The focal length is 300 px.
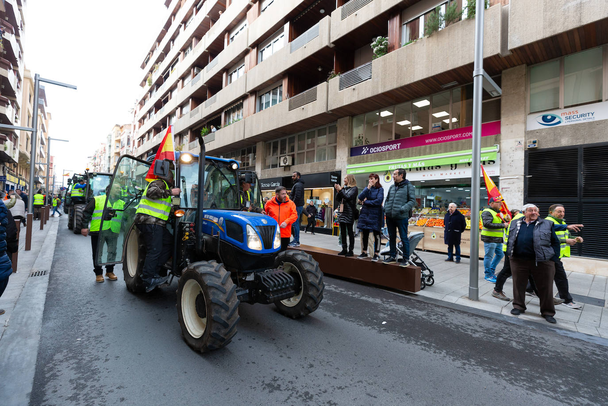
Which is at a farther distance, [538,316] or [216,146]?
[216,146]

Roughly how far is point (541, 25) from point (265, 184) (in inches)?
626

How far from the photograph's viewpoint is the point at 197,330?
346 cm

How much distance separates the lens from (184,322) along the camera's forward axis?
3.50 meters

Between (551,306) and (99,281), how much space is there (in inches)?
320

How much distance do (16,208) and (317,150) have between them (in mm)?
13180

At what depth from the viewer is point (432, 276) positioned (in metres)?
6.59

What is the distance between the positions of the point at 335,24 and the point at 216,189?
534 inches

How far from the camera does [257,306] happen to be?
4.88 m

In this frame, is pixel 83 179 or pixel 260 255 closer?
pixel 260 255

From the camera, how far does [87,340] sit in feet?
11.7

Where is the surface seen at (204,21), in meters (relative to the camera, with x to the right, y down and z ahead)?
(-9.28, -16.88, 28.34)

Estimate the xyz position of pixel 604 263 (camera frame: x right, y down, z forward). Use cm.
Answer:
(816, 165, 825)

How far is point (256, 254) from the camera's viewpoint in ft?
12.5

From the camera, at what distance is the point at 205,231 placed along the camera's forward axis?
4293 millimetres

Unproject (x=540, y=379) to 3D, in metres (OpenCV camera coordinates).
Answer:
(2.44, 1.81, 3.12)

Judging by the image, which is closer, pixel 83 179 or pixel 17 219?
pixel 17 219

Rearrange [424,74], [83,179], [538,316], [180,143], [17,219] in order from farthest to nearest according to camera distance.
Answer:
1. [180,143]
2. [83,179]
3. [424,74]
4. [17,219]
5. [538,316]

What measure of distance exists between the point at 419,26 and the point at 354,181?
378 inches

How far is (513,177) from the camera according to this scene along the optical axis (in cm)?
1005

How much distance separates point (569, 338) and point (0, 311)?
7.86 m

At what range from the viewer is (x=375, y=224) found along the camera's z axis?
251 inches

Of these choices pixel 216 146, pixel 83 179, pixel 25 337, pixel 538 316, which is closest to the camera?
pixel 25 337
